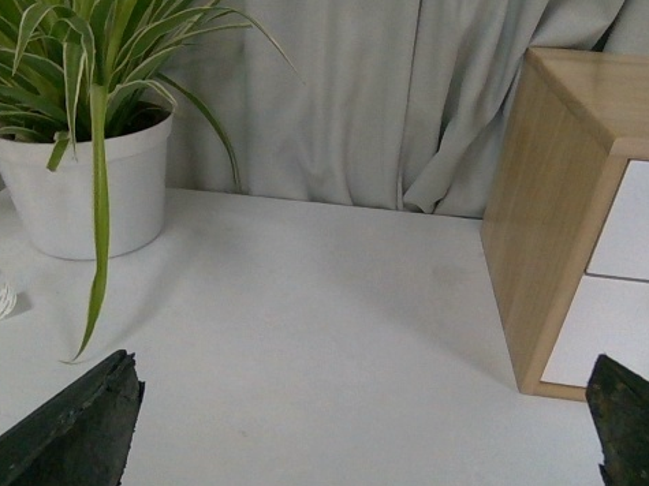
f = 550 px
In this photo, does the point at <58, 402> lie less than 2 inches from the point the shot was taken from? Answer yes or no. no
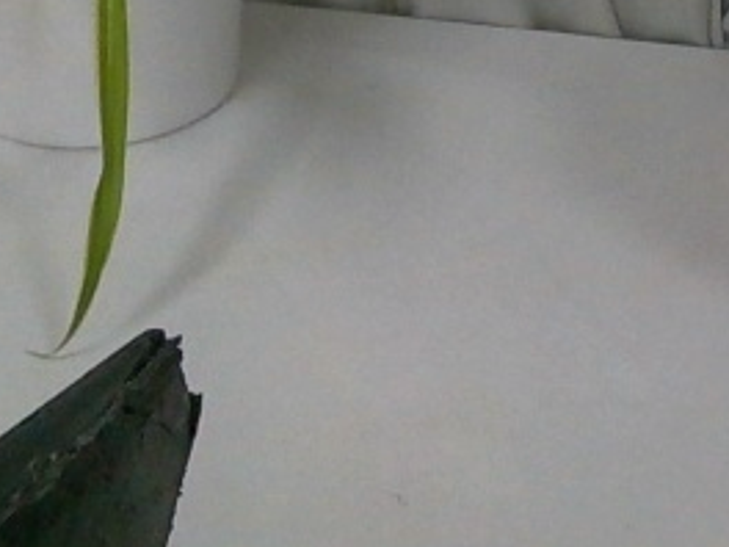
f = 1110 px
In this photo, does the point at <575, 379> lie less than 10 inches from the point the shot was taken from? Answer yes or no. no
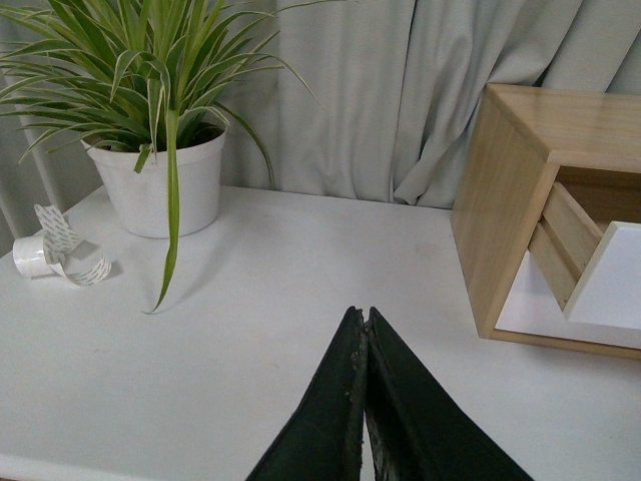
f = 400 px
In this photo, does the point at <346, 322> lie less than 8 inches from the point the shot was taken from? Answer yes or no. yes
